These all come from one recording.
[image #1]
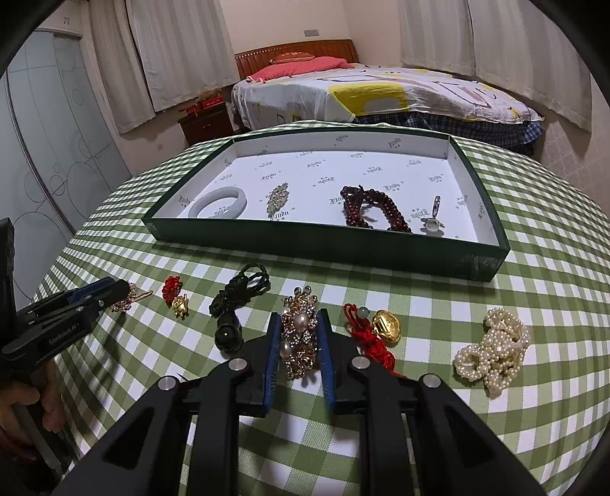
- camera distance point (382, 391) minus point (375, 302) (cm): -8
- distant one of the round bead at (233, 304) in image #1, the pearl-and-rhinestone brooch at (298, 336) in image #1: round bead
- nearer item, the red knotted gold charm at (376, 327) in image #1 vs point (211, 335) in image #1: red knotted gold charm at (376, 327) in image #1
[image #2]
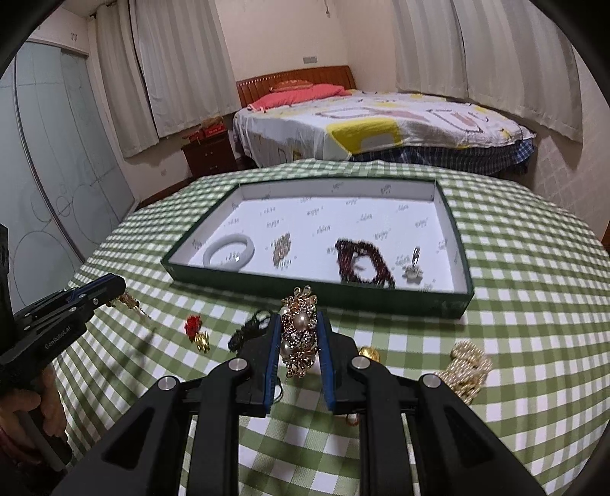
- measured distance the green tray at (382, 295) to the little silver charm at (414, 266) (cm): 6
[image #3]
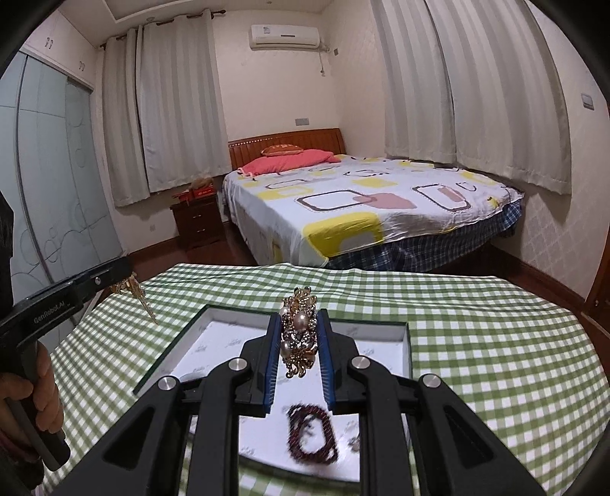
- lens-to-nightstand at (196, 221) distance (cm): 207
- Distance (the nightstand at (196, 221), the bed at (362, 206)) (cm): 183
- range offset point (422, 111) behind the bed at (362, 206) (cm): 66
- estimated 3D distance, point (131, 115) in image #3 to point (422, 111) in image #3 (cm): 266
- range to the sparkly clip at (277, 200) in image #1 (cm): 23
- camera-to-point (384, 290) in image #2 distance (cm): 16
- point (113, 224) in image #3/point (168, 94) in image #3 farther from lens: point (113, 224) in image #3
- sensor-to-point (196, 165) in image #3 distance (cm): 212
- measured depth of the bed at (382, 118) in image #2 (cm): 53
